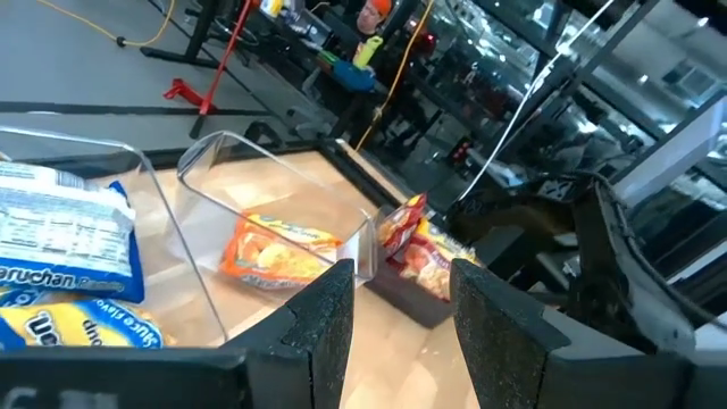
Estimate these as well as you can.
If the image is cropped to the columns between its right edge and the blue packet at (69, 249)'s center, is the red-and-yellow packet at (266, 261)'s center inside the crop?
Yes

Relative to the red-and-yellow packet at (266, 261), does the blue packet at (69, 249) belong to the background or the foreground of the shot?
The foreground

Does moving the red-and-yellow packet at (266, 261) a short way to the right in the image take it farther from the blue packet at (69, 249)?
Yes

